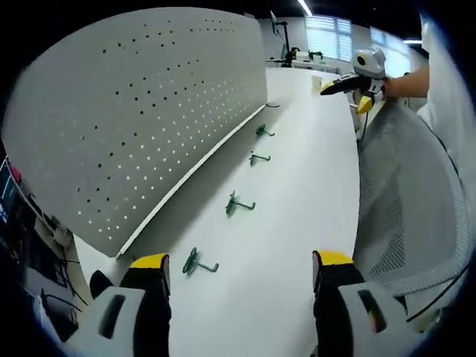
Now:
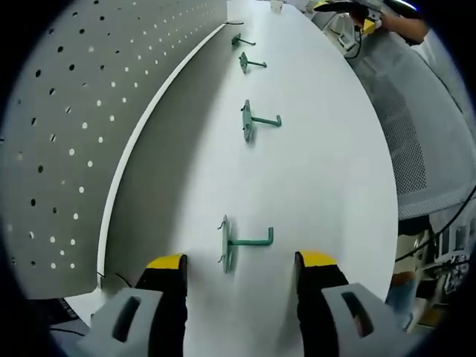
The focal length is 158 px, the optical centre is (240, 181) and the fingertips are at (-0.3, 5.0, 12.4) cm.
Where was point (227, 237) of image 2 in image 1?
[192, 257]
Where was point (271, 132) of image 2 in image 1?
[245, 212]
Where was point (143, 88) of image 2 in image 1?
[184, 162]
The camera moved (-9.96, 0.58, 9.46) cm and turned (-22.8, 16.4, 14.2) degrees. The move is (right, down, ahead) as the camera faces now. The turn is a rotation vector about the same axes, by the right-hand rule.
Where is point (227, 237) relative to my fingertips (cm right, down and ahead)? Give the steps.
Match in image 1: (192, 257)
Lens distortion: large, but it mostly cancels out here
With the camera's turn undone = (192, 257) rotated by (22.8, -16.4, -14.2) degrees = (160, 208)
Parallax in x = 160 - 227 = -67 px
Pixels from centre = 160 - 240 = -80 px
Depth = (focal length * move right - pixels from centre * move ahead) / parallax = (158 * (-9.96) - (-80) * 9.46) / (-67) = (-1573.68 - (-756.8)) / (-67) = -816.88 / (-67) = 12.2 cm
Right of the camera: about -1.0 cm
Down from the camera: about 4.5 cm
Offset = (right, down, depth) - fingertips = (-1.0, 4.5, 12.2) - (-0.3, 5.0, 12.4) = (-0.7, -0.5, -0.2) cm
Would the fingertips close on that exact spot? yes
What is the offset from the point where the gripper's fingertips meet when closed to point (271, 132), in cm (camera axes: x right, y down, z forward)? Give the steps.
Match in image 1: (245, 212)
Lens distortion: small
With the camera's turn undone = (245, 212) rotated by (22.8, -16.4, -14.2) degrees = (198, 152)
Parallax in x = 198 - 271 = -73 px
Pixels from centre = 198 - 240 = -42 px
Depth = (focal length * move right - pixels from centre * move ahead) / parallax = (158 * (-9.96) - (-42) * 9.46) / (-73) = (-1573.68 - (-397.32)) / (-73) = -1176.36 / (-73) = 16.1 cm
Right of the camera: about 3.4 cm
Down from the camera: about -5.3 cm
Offset = (right, down, depth) - fingertips = (3.4, -5.3, 16.1) - (-0.3, 5.0, 12.4) = (3.7, -10.3, 3.7) cm
Would the fingertips close on that exact spot? no
